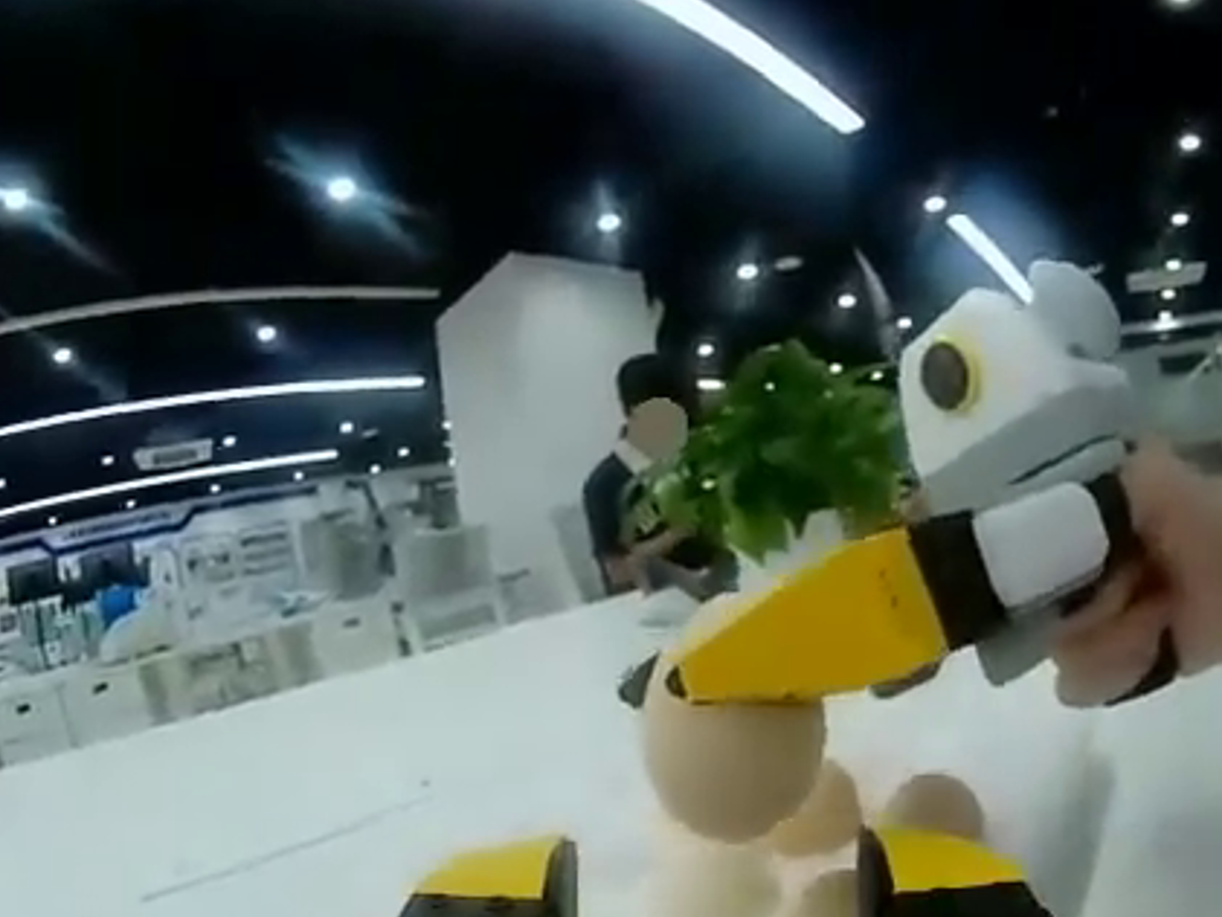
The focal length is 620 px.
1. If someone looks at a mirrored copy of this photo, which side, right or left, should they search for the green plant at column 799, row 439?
Left
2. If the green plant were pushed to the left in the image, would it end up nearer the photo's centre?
Yes
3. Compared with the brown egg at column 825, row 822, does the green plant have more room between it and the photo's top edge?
No
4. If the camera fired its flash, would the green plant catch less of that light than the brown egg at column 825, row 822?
Yes
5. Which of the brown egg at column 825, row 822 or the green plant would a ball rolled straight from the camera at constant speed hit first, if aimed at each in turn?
The brown egg
